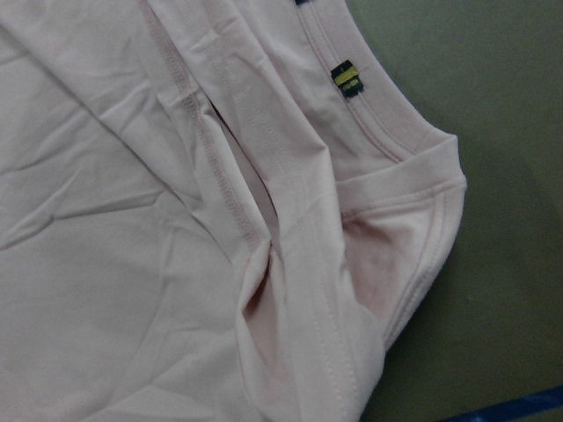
### Calculate the distance from the spot at pixel (x=342, y=234) to the spot at pixel (x=244, y=261). [millimetres]
59 mm

### Kindly provide the distance between the spot at pixel (x=448, y=301) and the spot at pixel (x=367, y=182). [millimetres]
73 mm

### depth of the spot at pixel (x=448, y=301)
[millimetres]
207 mm

### Where along the depth axis is the spot at pixel (x=10, y=69), counting from the camera (millimetres)?
249 mm

### I need to know if the spot at pixel (x=394, y=343) is closer than 100 mm to the camera.
Nope

### How much farther off is the spot at pixel (x=106, y=83) than the spot at pixel (x=342, y=234) (millimetres)?
43 mm

